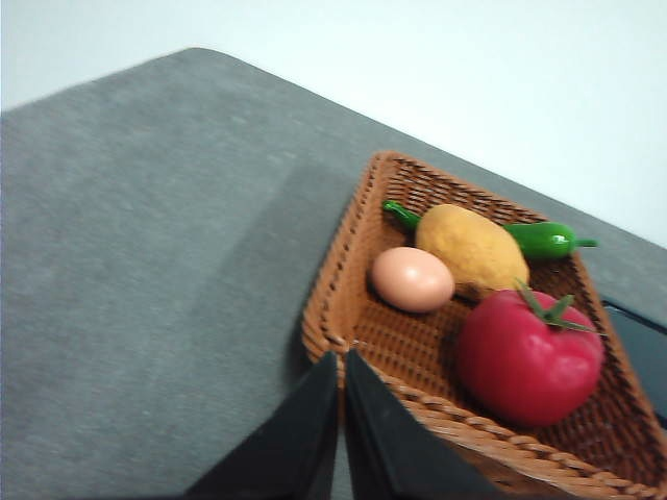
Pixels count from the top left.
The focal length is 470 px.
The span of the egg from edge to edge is 6 cm.
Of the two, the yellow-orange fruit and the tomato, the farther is the yellow-orange fruit.
